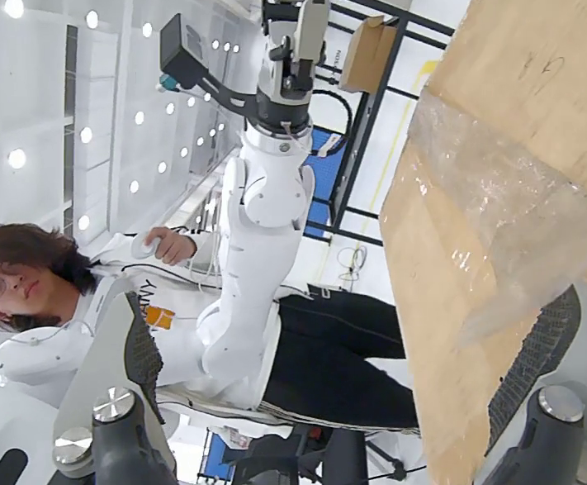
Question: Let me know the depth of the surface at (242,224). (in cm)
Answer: 51.9 cm.

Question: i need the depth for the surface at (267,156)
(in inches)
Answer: 17.6 in.

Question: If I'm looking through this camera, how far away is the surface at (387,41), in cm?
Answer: 129.5 cm.

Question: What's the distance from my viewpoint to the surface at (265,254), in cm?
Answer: 55.0 cm.

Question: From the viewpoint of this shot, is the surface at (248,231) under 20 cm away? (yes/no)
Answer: No.

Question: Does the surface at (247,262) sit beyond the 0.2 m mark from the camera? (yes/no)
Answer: Yes.

